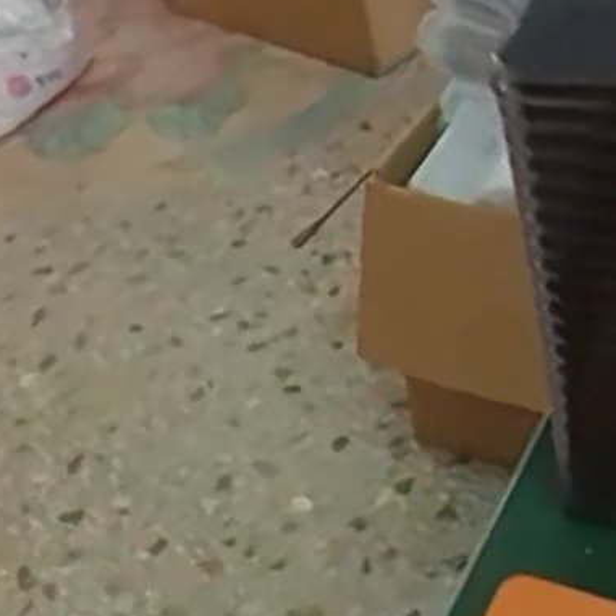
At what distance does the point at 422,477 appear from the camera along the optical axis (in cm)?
153.0

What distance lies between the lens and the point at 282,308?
1.895m

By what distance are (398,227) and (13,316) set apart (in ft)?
3.176

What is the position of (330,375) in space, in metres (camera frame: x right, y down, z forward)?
(0.034, 0.100, 1.707)

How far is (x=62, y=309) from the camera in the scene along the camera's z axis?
2027 millimetres

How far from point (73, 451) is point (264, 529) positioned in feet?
1.145

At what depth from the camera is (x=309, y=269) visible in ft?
6.513

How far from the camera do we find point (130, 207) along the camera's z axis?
223.5cm

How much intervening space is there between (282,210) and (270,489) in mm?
665

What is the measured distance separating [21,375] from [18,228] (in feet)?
1.469

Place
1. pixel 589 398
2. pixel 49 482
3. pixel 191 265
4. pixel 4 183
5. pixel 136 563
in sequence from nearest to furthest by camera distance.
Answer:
pixel 589 398
pixel 136 563
pixel 49 482
pixel 191 265
pixel 4 183

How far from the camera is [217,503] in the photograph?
154.4cm

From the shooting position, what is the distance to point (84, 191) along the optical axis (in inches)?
90.73

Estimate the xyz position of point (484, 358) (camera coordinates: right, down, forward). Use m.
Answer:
(0.190, 0.054, 1.237)

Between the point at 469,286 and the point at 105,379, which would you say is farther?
the point at 105,379

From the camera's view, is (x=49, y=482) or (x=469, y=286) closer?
(x=469, y=286)

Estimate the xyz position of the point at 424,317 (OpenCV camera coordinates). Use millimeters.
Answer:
(129, 11, 1278)

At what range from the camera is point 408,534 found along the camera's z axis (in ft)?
4.820

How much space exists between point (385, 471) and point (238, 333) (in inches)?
16.06

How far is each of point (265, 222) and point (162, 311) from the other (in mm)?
278

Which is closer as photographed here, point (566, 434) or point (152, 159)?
point (566, 434)

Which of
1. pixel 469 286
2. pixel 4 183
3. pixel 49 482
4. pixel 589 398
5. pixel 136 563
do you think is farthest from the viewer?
pixel 4 183

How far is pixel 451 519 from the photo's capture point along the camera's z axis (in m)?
1.458
